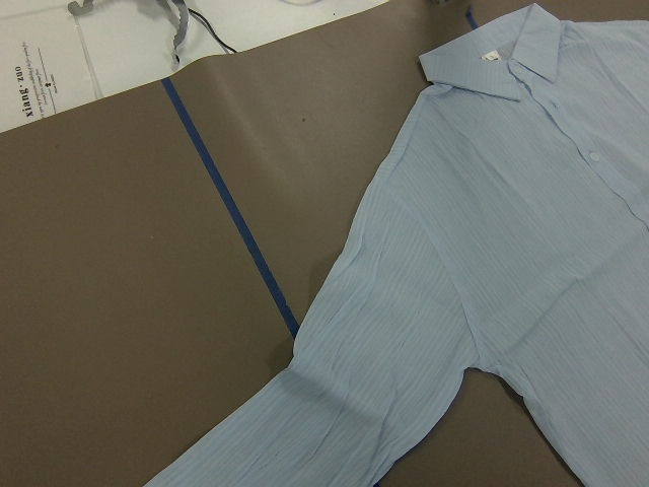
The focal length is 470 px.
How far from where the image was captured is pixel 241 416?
1.393 ft

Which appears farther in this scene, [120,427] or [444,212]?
[444,212]

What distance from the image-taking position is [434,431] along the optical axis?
442mm

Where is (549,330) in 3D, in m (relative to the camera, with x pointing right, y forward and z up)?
(0.231, 0.487, -0.087)

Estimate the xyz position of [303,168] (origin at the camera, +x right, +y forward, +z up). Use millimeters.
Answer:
(-24, 522, 86)

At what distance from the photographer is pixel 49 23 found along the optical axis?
671mm

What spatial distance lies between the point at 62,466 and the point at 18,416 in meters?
0.058

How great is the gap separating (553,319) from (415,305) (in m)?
0.148

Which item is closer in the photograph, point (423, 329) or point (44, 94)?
point (423, 329)

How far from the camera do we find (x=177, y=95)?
0.535 m

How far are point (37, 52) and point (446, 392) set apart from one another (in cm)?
68.9

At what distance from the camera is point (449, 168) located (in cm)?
54.3

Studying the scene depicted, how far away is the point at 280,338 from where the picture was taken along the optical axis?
45.4 centimetres

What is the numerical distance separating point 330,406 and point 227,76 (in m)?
0.384

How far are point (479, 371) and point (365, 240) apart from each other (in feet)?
0.566

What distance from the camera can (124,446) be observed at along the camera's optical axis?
406 mm

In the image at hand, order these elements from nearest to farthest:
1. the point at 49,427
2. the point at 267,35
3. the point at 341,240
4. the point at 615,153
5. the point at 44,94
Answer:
the point at 49,427 < the point at 341,240 < the point at 615,153 < the point at 44,94 < the point at 267,35

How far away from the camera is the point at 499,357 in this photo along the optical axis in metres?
0.469

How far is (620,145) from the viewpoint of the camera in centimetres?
58.1

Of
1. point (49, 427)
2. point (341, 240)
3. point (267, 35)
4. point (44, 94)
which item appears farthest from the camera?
point (267, 35)

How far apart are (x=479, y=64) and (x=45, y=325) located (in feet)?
1.875

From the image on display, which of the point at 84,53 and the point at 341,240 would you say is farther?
the point at 84,53

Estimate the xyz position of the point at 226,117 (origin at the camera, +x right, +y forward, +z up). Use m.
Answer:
(-0.111, 0.533, 0.146)
